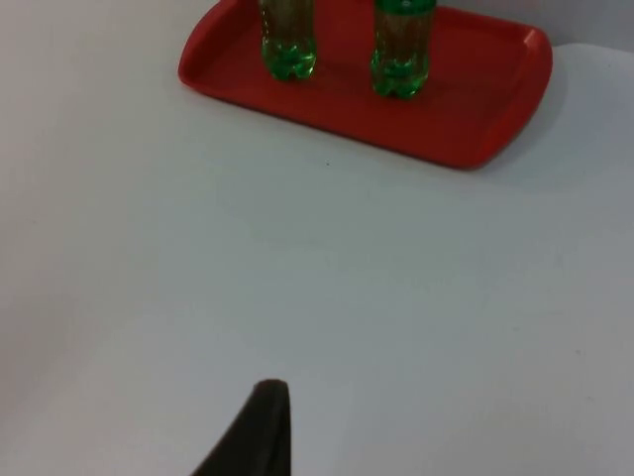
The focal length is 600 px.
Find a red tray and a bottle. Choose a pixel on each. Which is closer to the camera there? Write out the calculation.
Red tray: at (491, 63), depth ≈ 67.0 cm
Bottle: at (399, 64), depth ≈ 60.8 cm
Compare the depths: 60.8 < 67.0
Closer: bottle
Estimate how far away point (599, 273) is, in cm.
48.8
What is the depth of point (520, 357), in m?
0.441
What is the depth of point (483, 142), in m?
0.584
